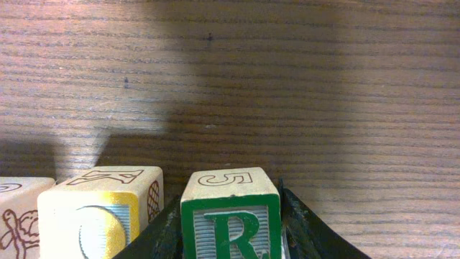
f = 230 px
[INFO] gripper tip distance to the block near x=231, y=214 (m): 0.026
